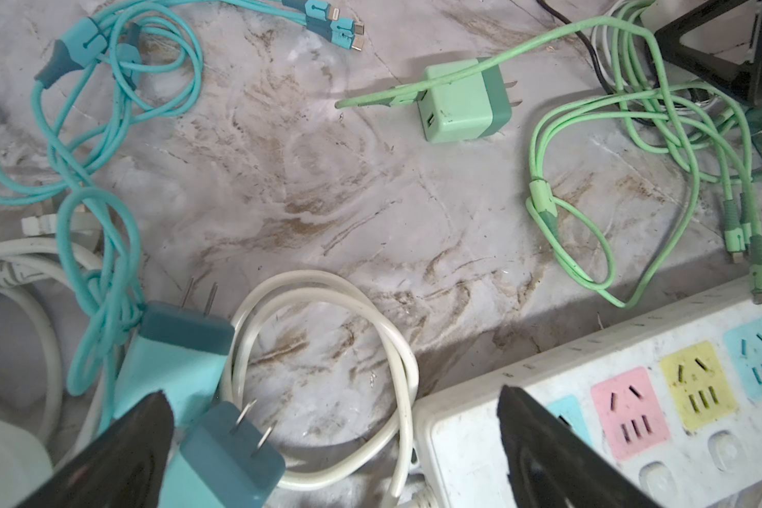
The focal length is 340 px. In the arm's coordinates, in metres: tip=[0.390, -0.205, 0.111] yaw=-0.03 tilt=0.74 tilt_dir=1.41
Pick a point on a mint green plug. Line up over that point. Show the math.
Mint green plug: at (463, 108)
Where the gripper would land: (315, 359)
Offset right in the picture ≈ 0.082 m
Offset up in the picture ≈ 0.130 m
Picture right, in the arm's axes = (cos(yaw), sin(yaw)) = (cos(-0.03), sin(-0.03)) = (1.000, -0.030)
Picture up, in the arm's axes = (-sin(yaw), cos(yaw)) = (0.030, 1.000)
Move = offset right * picture right + offset up * picture up = 0.082 * (1.000, -0.030) + 0.130 * (0.030, 1.000) = (0.086, 0.128) m
New position = tip + move = (0.390, -0.205) + (0.086, 0.128) = (0.476, -0.077) m
Length of the move = sqrt(0.086^2 + 0.128^2) = 0.154 m
Already lined up (within 0.02 m)? 0.154 >= 0.02, so no
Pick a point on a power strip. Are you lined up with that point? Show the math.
Power strip: at (696, 393)
Where the gripper would land: (315, 359)
Offset right in the picture ≈ 0.192 m
Offset up in the picture ≈ -0.015 m
Picture right, in the arm's axes = (cos(yaw), sin(yaw)) = (cos(-0.03), sin(-0.03)) = (1.000, -0.030)
Picture up, in the arm's axes = (-sin(yaw), cos(yaw)) = (0.030, 1.000)
Move = offset right * picture right + offset up * picture up = 0.192 * (1.000, -0.030) + (-0.015) * (0.030, 1.000) = (0.192, -0.021) m
New position = tip + move = (0.390, -0.205) + (0.192, -0.021) = (0.582, -0.226) m
Length of the move = sqrt(0.192^2 + (-0.021)^2) = 0.193 m
Lined up (within 0.02 m)? 0.193 >= 0.02, so no
